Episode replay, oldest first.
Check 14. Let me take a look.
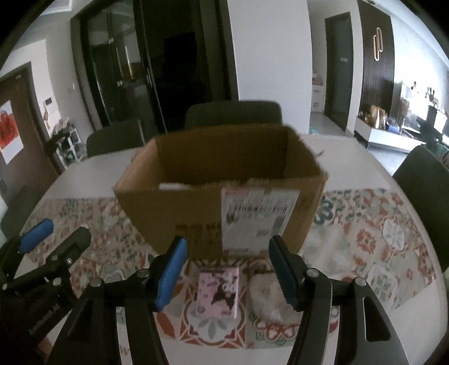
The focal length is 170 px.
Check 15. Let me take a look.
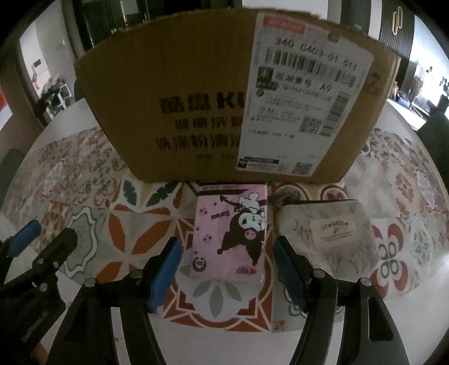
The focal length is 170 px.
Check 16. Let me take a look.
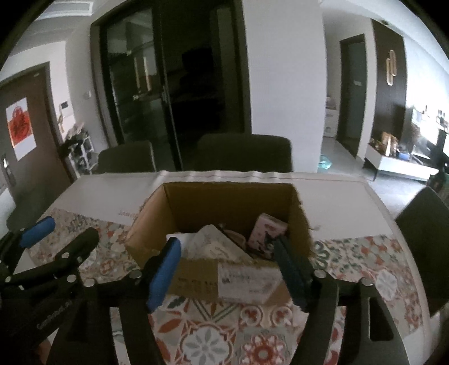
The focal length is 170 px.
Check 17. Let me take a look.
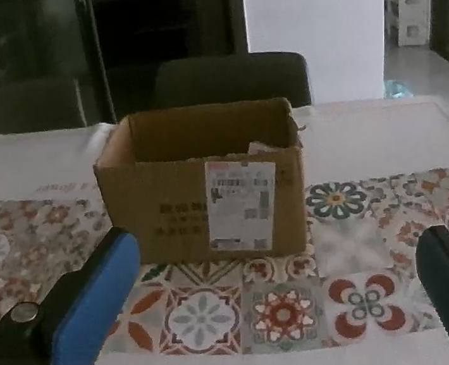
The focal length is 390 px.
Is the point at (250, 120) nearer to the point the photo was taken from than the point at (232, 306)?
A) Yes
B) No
B) No
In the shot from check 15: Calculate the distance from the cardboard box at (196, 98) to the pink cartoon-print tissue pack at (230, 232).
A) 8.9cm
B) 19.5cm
A) 8.9cm
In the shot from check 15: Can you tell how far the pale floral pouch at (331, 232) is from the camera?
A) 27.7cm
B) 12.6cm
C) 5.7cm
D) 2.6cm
B) 12.6cm
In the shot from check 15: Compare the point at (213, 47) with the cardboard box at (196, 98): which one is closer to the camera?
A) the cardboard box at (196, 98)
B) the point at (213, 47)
B) the point at (213, 47)
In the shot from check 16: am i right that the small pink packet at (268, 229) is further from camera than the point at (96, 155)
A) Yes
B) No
B) No
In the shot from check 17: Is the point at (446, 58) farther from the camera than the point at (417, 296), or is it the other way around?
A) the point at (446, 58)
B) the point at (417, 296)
A) the point at (446, 58)
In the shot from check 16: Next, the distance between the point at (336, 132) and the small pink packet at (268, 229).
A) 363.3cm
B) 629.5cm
A) 363.3cm
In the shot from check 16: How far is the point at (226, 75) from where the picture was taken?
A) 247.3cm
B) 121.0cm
B) 121.0cm
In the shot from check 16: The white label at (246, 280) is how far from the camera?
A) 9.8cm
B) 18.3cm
B) 18.3cm
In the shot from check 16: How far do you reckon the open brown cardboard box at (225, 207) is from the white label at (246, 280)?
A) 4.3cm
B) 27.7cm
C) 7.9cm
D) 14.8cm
D) 14.8cm
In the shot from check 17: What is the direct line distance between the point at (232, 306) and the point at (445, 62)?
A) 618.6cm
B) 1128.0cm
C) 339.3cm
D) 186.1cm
C) 339.3cm
